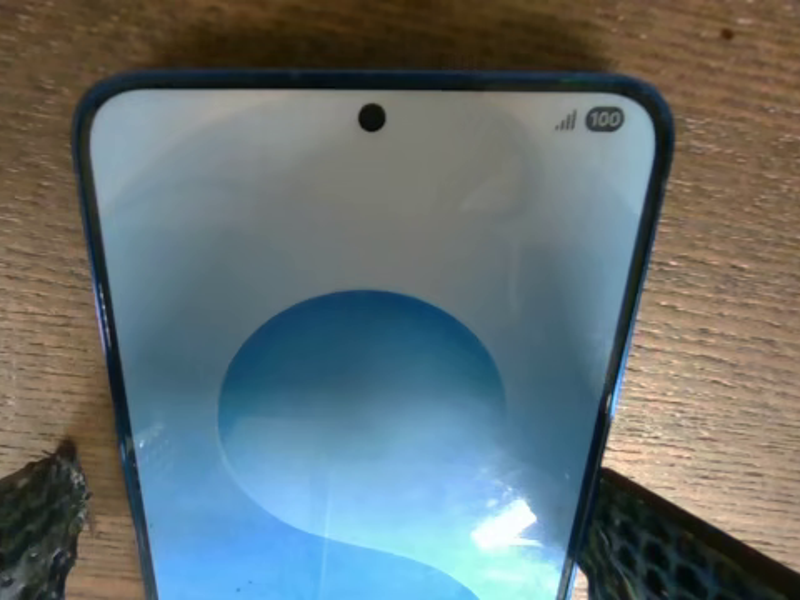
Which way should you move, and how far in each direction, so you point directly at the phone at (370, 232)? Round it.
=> right: 1 cm / up: 5 cm
